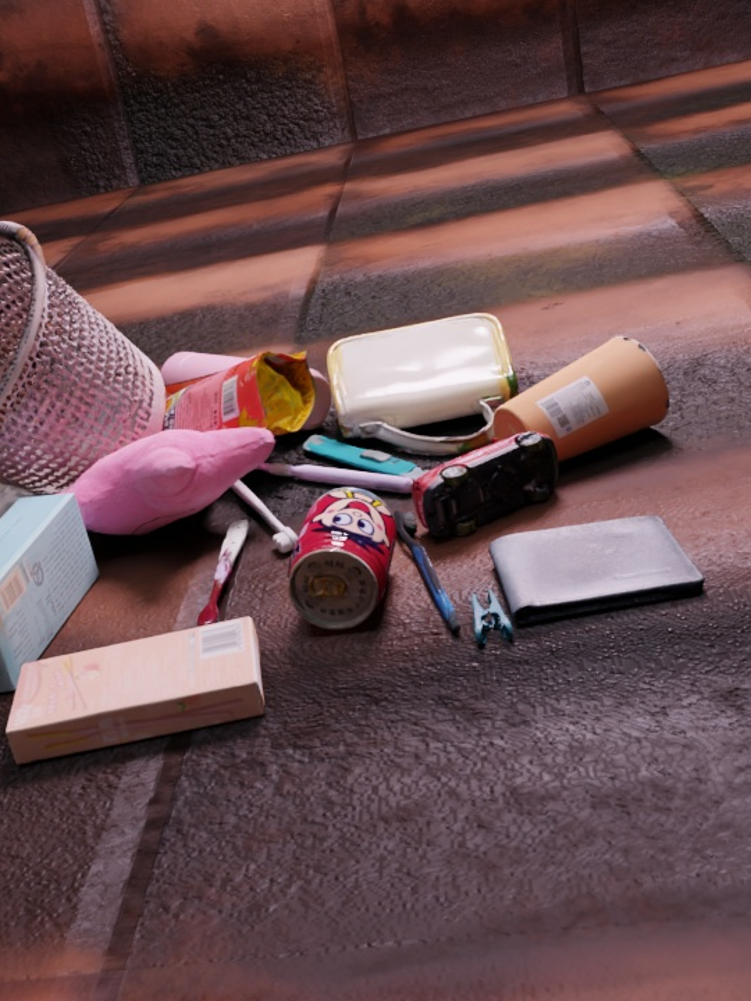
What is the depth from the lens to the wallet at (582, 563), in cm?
83.2
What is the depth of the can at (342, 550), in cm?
86.6
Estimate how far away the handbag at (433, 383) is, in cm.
114.5
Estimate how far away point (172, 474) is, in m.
1.013
